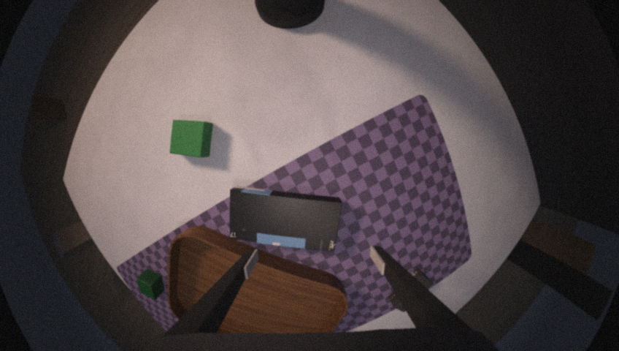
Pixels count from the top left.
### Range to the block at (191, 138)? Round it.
Its depth is about 20 cm.

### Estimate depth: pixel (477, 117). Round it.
Roughly 23 cm from the viewpoint.

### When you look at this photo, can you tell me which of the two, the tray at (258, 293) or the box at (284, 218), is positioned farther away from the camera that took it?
Probably the tray.

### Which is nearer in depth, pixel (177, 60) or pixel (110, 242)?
I'd say pixel (177, 60).

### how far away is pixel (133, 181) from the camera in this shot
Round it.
The depth is 23 cm.

